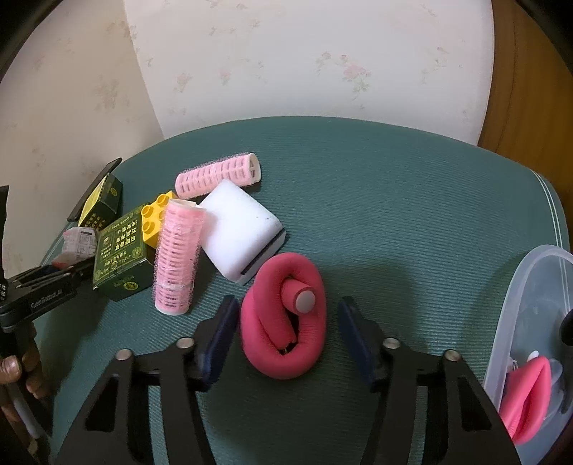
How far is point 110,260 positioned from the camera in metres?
0.125

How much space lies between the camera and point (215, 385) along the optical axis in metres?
0.104

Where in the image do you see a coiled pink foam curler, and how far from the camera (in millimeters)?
(282,318), 101 millimeters

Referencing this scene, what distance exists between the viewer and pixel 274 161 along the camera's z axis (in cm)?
17.9

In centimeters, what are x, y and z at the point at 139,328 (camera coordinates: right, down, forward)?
(-11.2, 6.7, 12.9)

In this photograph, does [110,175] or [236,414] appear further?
[110,175]

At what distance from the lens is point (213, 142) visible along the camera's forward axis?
21.5 cm

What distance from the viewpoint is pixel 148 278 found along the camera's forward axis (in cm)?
13.6

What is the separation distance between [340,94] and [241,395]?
47.0 centimetres

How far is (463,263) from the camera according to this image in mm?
109

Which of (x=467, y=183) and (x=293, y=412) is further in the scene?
(x=467, y=183)

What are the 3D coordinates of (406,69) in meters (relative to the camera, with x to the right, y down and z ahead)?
(0.219, -0.317, 0.272)

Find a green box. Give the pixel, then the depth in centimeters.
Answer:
(120, 258), 12.5 centimeters

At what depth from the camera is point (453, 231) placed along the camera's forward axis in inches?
4.73

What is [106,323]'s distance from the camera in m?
0.134

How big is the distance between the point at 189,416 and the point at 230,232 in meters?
0.097

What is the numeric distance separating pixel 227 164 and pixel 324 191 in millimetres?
74

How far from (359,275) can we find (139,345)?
0.161m

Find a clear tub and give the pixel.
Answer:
(530, 322)

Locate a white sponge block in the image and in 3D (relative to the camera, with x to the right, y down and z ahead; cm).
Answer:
(240,229), at (-2.7, -0.6, 12.2)

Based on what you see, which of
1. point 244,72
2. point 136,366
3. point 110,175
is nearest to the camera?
point 136,366

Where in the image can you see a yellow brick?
(153, 221)
